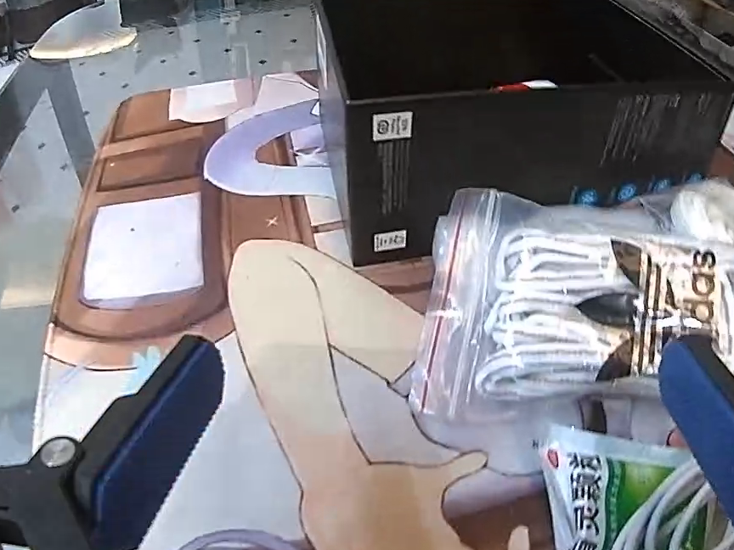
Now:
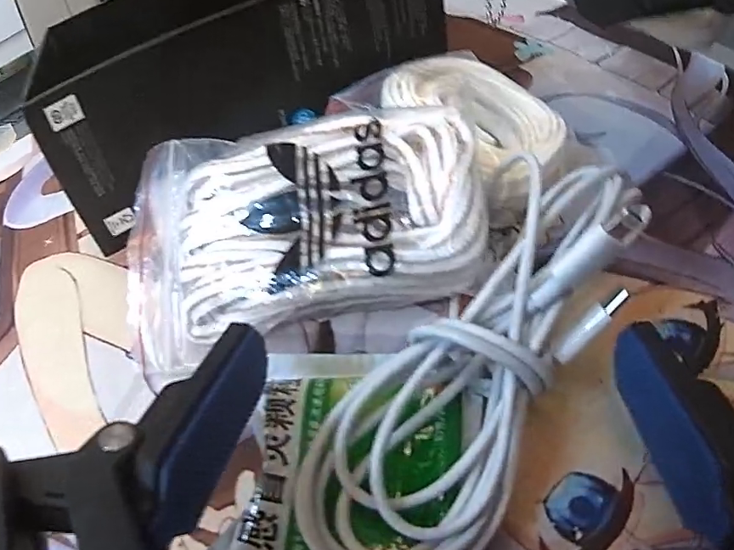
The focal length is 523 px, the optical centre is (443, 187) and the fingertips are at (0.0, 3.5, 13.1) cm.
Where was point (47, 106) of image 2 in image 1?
[378, 114]
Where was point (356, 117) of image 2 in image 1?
[682, 237]
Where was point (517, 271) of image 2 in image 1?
out of view
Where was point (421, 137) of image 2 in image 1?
out of view
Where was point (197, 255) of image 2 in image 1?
[517, 321]
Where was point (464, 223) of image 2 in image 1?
out of view
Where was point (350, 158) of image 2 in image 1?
[684, 278]
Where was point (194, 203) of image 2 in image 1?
[520, 267]
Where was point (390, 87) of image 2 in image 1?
[687, 205]
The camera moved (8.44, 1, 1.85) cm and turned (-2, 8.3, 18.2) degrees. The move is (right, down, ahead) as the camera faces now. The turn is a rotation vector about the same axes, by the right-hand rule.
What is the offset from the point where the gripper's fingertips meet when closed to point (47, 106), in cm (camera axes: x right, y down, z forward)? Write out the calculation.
Match in image 1: (378, 114)
Lens distortion: too large to triangulate
Depth by eye ≈ 14.0 cm
Right of the camera ≈ -13.6 cm
Down from the camera ≈ -2.8 cm
From the fingertips = (right, down, depth) - fingertips = (-13.6, -2.8, 14.0) - (0.0, 3.5, 13.1) = (-13.6, -6.3, 0.9) cm
Would closing now pinch that exact spot? no
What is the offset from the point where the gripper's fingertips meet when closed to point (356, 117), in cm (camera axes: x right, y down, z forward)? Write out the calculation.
Match in image 1: (682, 237)
Lens distortion: too large to triangulate
Depth by eye ≈ 14.7 cm
Right of the camera = (x - centre x) · depth / focal length = (356 - 443) · 14.7 / 523 = -2.4 cm
Down from the camera = (y - centre y) · depth / focal length = (117 - 187) · 14.7 / 523 = -2.0 cm
From the fingertips = (right, down, depth) - fingertips = (-2.4, -2.0, 14.7) - (0.0, 3.5, 13.1) = (-2.4, -5.5, 1.6) cm
Would closing now pinch that exact spot? no
